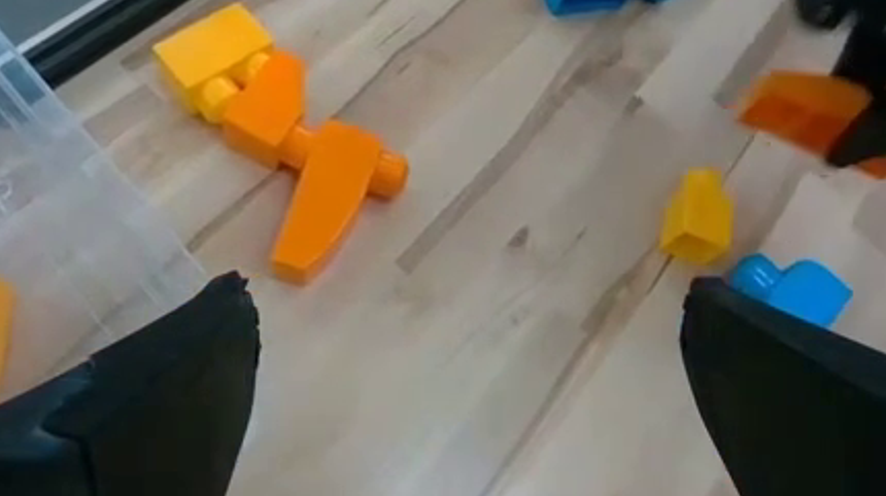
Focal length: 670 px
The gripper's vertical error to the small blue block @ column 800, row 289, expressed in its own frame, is 14.0 cm down.
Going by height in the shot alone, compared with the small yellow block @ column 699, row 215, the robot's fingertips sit lower.
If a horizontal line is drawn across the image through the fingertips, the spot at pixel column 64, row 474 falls below it.
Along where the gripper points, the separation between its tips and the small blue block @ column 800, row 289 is 26.4 cm.
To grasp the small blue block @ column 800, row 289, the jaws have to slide right.
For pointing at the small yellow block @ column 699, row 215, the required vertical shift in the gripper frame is down.
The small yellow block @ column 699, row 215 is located 34.9 cm from the end effector's fingertips.
